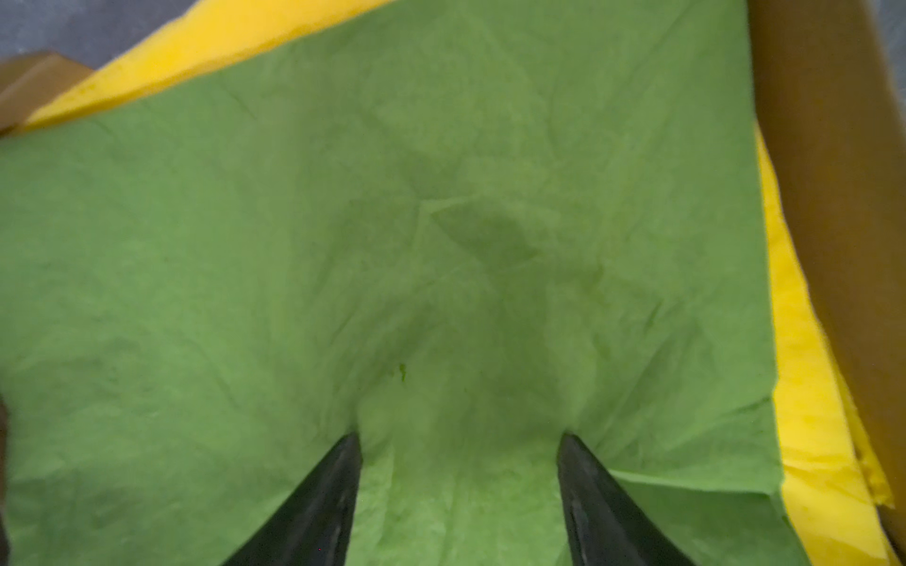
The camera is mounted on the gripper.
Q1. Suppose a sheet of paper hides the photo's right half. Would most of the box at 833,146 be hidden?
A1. yes

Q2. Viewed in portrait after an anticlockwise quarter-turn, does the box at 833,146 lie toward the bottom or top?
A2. top

